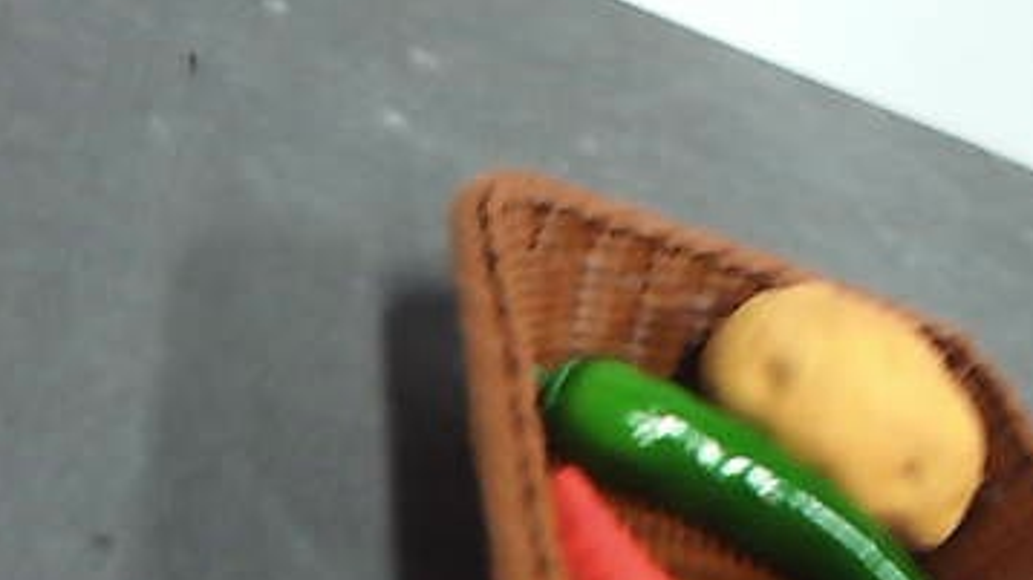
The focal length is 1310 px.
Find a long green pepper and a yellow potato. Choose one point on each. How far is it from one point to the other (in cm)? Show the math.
Long green pepper: at (656, 442), depth ≈ 35.9 cm
Yellow potato: at (835, 373), depth ≈ 37.4 cm
Offset across the image ≈ 5.5 cm
Depth offset = 37.4 − 35.9 = 1.5 cm
Distance = √(offset across the image² + depth offset²) = √(5.5² + 1.5²) = 5.7 cm
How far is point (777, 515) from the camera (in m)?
0.36
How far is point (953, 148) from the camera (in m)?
0.86
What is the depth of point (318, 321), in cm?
38.9
